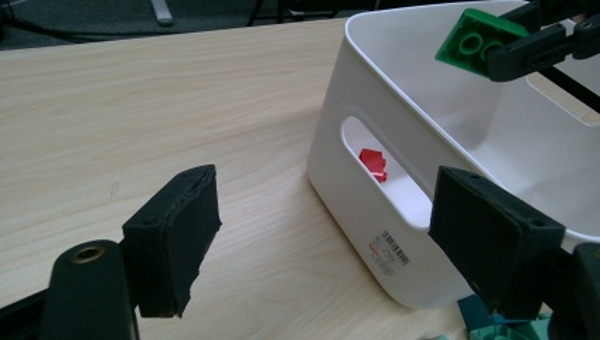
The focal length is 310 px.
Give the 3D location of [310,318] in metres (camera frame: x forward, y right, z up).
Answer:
(0.222, 0.009, -0.108)

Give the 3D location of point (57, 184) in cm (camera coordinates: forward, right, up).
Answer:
(24.6, -19.5, -1.3)

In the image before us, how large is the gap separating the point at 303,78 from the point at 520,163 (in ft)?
0.90

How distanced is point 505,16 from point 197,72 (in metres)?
0.30

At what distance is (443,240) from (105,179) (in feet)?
0.87

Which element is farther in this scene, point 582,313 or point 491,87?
point 491,87

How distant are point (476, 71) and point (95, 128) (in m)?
0.32

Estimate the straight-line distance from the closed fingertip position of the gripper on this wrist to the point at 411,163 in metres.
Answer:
0.07

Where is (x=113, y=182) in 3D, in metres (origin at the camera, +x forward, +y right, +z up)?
(0.257, -0.155, -0.011)

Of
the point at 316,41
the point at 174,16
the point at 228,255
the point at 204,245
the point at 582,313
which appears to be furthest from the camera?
the point at 174,16

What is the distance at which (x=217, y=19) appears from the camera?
166.1 cm

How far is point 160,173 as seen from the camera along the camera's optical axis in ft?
0.89

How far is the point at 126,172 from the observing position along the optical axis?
26.5cm

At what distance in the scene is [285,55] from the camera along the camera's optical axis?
0.42 m

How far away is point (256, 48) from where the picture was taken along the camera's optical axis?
41.8 centimetres

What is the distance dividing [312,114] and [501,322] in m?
0.26

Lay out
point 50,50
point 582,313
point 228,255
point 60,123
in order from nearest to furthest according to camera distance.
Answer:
1. point 582,313
2. point 228,255
3. point 60,123
4. point 50,50

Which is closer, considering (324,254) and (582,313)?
(582,313)

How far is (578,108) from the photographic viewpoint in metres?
0.48

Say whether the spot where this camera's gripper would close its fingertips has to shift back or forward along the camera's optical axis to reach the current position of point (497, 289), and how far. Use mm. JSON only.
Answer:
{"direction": "back", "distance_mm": 44}

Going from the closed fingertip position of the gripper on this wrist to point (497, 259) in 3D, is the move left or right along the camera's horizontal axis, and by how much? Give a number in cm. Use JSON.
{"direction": "right", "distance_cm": 3.4}

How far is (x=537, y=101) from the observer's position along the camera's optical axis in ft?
1.04

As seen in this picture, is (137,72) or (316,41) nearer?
(137,72)

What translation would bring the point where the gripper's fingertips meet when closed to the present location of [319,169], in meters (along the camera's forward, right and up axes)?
(0.145, 0.007, 0.007)

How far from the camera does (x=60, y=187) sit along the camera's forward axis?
0.24 metres

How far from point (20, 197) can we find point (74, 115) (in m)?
0.09

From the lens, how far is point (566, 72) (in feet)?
0.96
